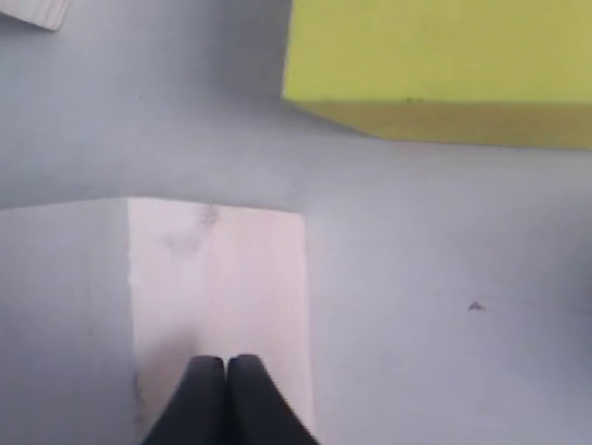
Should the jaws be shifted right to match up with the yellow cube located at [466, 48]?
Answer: yes
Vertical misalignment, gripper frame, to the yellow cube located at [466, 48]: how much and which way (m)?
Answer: up by 0.065
